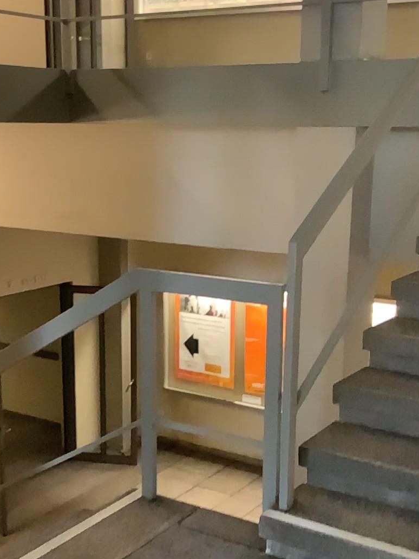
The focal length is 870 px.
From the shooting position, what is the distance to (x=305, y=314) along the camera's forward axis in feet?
10.3

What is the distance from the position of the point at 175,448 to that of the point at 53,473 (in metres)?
0.53

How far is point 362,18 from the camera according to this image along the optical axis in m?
4.98

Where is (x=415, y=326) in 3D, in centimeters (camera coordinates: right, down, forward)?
(86, 20, 363)

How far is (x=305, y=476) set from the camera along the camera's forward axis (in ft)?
10.3

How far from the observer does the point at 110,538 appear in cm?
307

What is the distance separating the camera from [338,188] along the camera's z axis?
3.12 meters

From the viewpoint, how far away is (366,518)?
2.90 m

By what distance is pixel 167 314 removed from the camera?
3.33 meters

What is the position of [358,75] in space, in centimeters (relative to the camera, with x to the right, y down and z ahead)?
(84, -116, 502)

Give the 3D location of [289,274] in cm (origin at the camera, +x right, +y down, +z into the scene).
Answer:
(28, -2, 301)

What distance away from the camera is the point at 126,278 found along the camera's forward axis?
337 centimetres

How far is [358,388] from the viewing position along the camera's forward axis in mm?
3429
